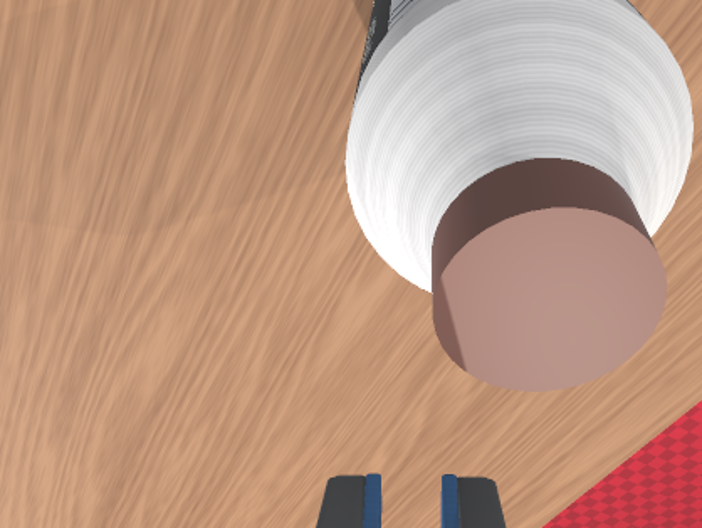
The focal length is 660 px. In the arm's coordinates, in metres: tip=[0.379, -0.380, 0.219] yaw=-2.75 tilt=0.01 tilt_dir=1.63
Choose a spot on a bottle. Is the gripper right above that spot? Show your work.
Bottle: at (519, 157)
Where the gripper would land: (415, 145)
Error right in the image: about 0.014 m
Error up in the image: about 0.048 m
Image right, in the arm's axes = (cos(yaw), sin(yaw)) = (cos(-2.75), sin(-2.75)) = (-0.924, -0.382)
Image up, in the arm's axes = (-sin(yaw), cos(yaw)) = (0.382, -0.924)
Move = error right * image right + error up * image up = 0.014 * (-0.924, -0.382) + 0.048 * (0.382, -0.924) = (0.005, -0.050) m
Goal = tip + move = (0.379, -0.380) + (0.005, -0.050) = (0.384, -0.430) m
Length of the move = sqrt(0.005^2 + (-0.050)^2) = 0.050 m
Lined up (within 0.02 m)? 0.050 >= 0.02, so no
